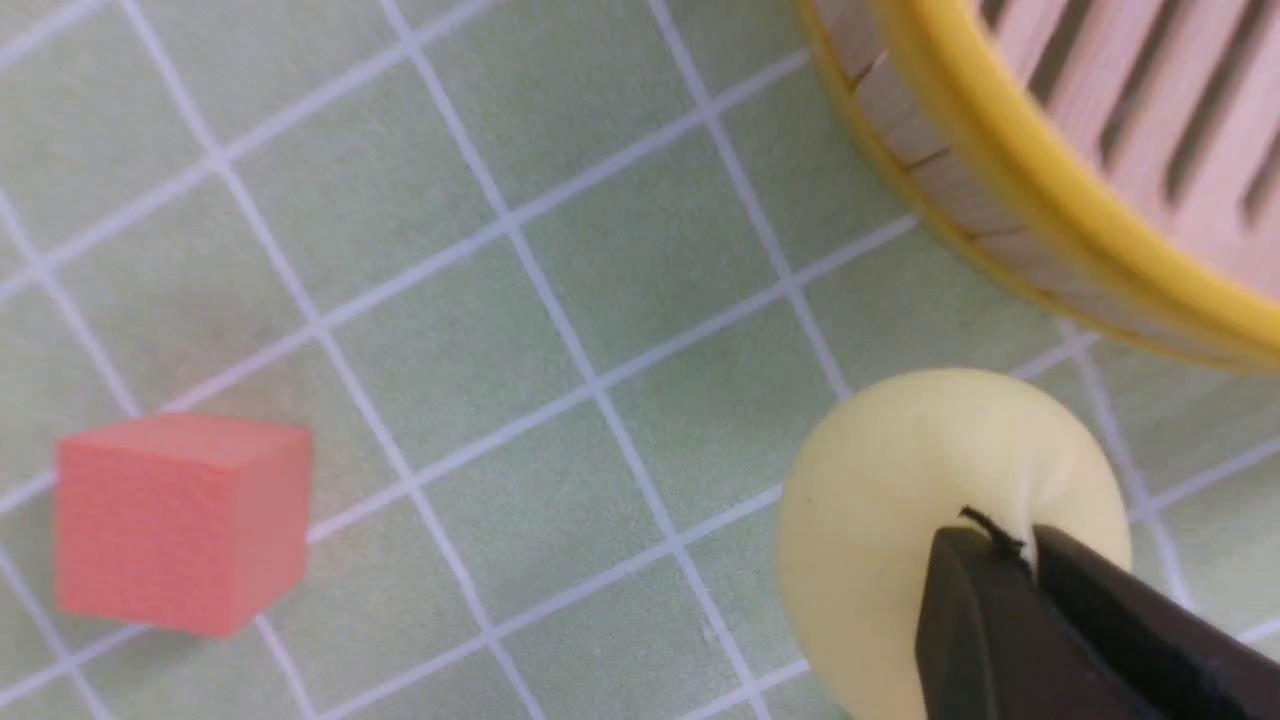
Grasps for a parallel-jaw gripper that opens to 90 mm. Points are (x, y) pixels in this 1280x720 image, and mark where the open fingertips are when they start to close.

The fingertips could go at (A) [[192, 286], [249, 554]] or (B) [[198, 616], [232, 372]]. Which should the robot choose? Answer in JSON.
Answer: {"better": "B", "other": "finger_hits_object"}

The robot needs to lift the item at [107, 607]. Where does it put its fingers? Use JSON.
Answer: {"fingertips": [[142, 321], [158, 642]]}

